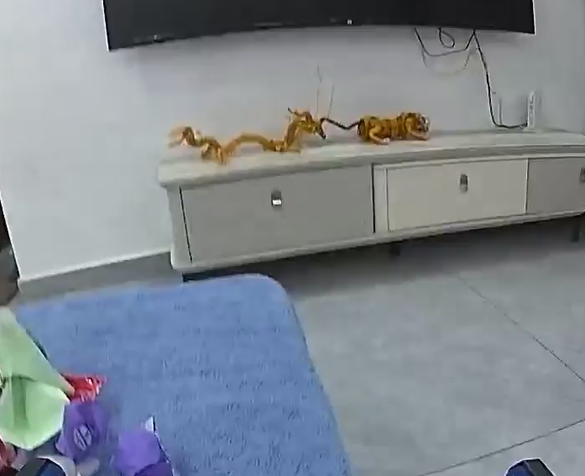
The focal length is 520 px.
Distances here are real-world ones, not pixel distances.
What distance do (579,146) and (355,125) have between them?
2.957ft

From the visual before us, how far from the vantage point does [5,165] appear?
1554mm

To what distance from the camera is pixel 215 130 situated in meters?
1.696

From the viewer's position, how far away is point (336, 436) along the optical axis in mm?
295

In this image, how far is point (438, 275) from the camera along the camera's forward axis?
1.662 metres

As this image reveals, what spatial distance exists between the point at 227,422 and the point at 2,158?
159.3cm

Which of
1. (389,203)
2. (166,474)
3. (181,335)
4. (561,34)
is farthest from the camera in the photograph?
(561,34)

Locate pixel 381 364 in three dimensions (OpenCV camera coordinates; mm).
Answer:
(215, 301, 1202)

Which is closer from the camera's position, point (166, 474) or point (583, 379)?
point (166, 474)

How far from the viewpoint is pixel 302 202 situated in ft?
5.088

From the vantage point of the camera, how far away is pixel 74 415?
264 millimetres

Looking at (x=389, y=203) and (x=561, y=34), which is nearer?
(x=389, y=203)

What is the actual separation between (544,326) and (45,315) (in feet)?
4.164

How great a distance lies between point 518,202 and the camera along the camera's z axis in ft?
5.710

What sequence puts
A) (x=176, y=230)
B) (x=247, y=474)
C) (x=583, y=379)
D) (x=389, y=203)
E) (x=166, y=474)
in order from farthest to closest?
(x=389, y=203) → (x=176, y=230) → (x=583, y=379) → (x=247, y=474) → (x=166, y=474)

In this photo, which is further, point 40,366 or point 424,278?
point 424,278

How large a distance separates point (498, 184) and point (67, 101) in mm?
1477

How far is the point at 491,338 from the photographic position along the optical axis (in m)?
1.267

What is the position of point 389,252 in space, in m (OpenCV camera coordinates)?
(0.355, 0.049, 1.885)

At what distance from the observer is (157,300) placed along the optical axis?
1.634 feet

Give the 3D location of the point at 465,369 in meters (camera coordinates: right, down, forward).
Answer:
(0.411, 0.302, 1.143)

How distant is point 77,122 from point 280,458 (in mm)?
1561

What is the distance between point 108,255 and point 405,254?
3.467 feet
